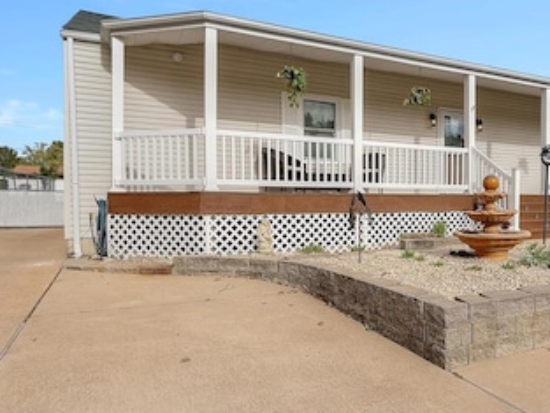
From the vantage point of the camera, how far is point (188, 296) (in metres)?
6.09

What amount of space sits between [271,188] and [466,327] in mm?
6180

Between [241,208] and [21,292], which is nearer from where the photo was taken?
[21,292]

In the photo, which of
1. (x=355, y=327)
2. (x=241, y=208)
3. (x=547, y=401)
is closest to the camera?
(x=547, y=401)

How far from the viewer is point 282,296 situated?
5872 millimetres

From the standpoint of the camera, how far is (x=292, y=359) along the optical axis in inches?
153

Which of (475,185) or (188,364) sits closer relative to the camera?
(188,364)

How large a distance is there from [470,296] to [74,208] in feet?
25.0

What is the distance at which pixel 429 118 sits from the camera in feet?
38.8

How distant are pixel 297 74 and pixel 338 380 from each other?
6514 mm

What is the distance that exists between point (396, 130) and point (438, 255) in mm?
5814

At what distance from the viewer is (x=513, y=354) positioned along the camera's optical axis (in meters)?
3.73

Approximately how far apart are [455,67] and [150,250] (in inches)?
277

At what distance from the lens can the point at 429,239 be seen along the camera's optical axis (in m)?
7.75

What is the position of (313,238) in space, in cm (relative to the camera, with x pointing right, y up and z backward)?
(68, -53, -818)

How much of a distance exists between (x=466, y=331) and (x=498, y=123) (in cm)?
1050

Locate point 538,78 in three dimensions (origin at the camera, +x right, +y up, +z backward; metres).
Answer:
(6.17, 3.02, -10.74)

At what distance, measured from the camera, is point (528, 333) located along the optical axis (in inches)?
149

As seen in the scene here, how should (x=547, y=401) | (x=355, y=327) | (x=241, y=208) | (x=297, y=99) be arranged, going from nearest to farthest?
(x=547, y=401) → (x=355, y=327) → (x=241, y=208) → (x=297, y=99)

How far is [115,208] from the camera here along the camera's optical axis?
8.39 meters

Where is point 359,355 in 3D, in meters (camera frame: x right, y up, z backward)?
(0.69, -1.21, -3.87)

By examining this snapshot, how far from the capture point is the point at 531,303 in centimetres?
381

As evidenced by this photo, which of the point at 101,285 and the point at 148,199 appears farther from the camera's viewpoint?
the point at 148,199
